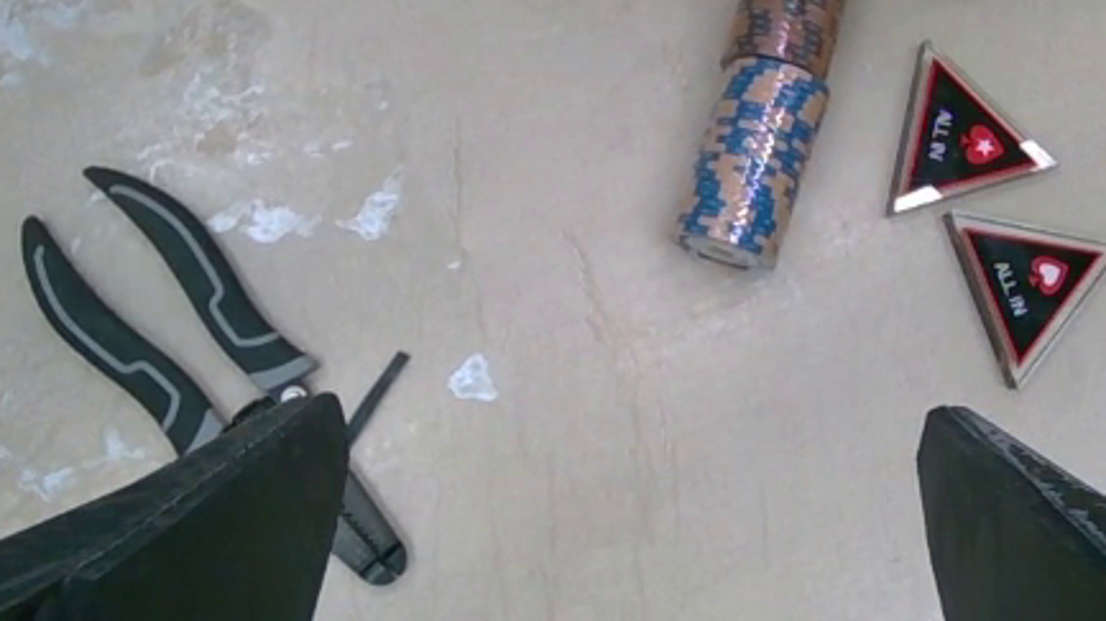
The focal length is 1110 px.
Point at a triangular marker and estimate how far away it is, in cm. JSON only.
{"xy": [969, 152], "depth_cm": 42.3}
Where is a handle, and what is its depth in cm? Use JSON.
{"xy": [277, 364], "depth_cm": 37.9}
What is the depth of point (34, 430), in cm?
37.6
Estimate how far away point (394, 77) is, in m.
0.408
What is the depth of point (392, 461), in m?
0.389
